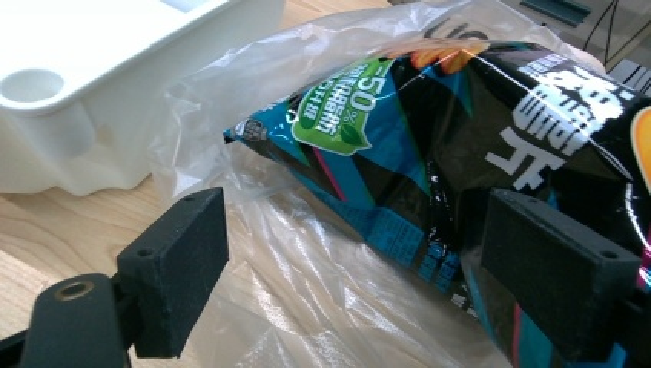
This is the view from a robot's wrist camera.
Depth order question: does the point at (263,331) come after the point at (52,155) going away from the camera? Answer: Yes
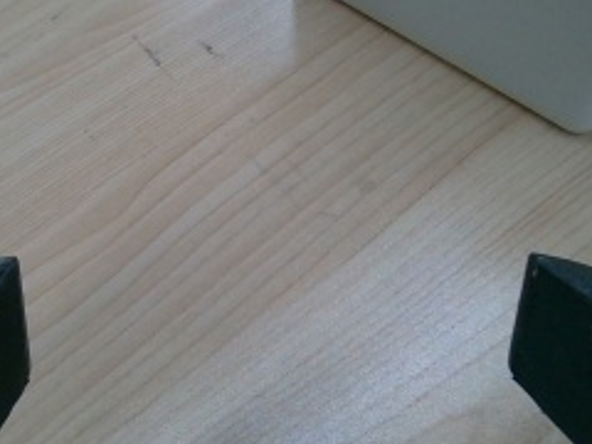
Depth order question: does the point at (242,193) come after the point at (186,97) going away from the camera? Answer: No
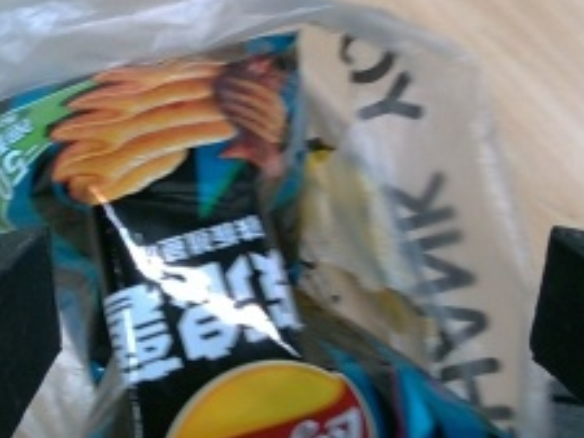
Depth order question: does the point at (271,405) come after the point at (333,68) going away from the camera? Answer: No
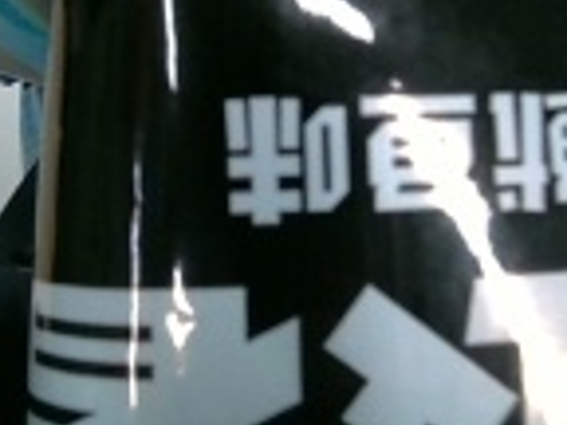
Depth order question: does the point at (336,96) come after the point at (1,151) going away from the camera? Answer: No
